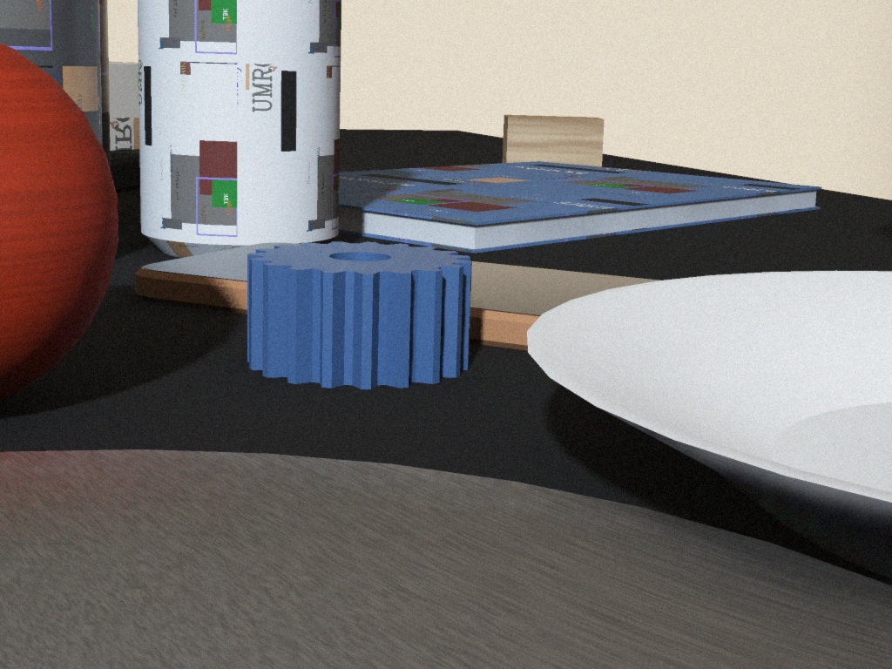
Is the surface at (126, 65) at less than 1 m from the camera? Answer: yes
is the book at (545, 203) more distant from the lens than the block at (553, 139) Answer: no
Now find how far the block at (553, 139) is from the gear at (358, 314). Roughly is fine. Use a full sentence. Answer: Measured in 3D, the distance from the gear at (358, 314) to the block at (553, 139) is 0.52 m.
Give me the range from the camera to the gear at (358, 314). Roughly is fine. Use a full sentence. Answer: The distance between the camera and the gear at (358, 314) comes out to 0.26 m.
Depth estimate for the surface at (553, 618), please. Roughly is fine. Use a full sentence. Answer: The distance from the camera to the surface at (553, 618) is 0.13 m.
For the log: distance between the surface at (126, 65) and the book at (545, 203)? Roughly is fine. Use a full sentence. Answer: The 3D distance between the surface at (126, 65) and the book at (545, 203) comes to 0.44 m.
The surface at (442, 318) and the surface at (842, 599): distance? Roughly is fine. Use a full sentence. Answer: The estimated distance from the surface at (842, 599) to the surface at (442, 318) is 0.15 m.
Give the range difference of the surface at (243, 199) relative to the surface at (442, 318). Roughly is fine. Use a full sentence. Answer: Along the viewing axis, the surface at (243, 199) lies beyond the surface at (442, 318) by 0.14 m.
